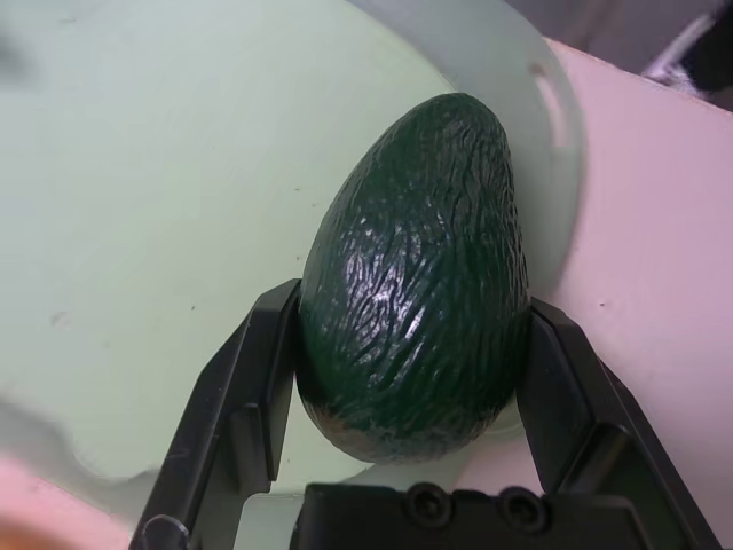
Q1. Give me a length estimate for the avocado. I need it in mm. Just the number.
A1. 86

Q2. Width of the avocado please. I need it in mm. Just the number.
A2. 53

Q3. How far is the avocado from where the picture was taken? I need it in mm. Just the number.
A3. 91

